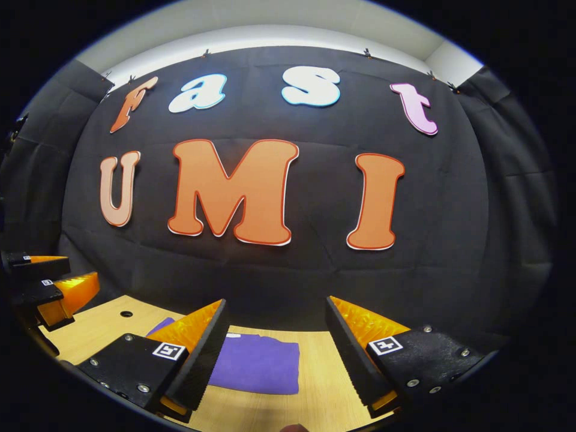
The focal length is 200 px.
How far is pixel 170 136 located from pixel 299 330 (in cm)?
87.7

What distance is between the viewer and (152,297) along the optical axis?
55.8 cm

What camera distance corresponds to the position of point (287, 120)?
1.556 feet

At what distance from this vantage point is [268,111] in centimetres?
47.6

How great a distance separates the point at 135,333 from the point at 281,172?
73.7 centimetres

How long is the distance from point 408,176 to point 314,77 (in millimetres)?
468

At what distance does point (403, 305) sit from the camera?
1.828 ft

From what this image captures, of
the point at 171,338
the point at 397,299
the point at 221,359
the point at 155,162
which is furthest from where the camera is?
the point at 397,299

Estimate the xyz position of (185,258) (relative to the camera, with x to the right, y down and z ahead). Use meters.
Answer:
(-0.309, 0.146, 0.516)

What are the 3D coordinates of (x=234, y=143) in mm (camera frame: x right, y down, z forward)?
(-139, -220, 469)

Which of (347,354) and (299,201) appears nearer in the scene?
(347,354)

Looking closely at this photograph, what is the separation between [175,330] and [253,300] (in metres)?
0.523

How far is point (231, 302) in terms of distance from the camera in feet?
1.819

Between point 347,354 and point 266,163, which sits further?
point 266,163

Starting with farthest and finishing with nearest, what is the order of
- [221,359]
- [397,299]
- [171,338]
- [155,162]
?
[397,299], [155,162], [221,359], [171,338]

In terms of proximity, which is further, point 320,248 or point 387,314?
point 387,314

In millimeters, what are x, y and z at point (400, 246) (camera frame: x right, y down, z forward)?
(347, 101, 514)

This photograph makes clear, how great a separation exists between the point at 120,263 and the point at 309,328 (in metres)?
0.785

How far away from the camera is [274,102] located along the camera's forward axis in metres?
0.477

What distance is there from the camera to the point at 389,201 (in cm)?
48.9

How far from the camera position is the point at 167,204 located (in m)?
0.486

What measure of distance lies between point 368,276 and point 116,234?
35.30 inches

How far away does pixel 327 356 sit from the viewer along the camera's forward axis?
0.432 m
